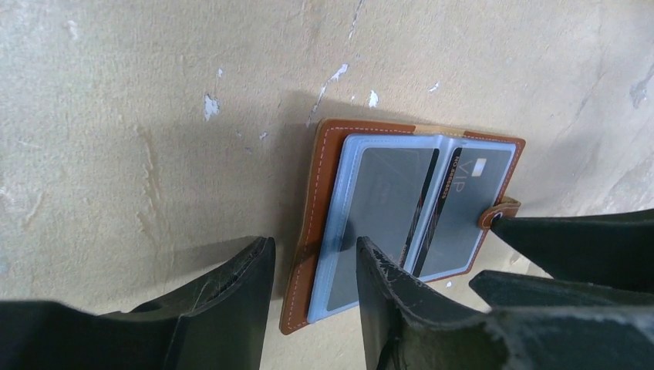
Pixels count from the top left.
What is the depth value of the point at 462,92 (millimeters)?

About 175 millimeters.

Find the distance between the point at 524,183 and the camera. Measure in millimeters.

About 242 millimeters.

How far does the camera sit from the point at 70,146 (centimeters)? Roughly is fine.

About 10 centimeters.

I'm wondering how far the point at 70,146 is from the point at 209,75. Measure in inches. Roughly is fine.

About 2 inches.

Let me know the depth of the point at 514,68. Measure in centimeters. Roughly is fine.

About 19 centimeters.

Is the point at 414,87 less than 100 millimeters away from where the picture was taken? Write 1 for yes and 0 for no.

0

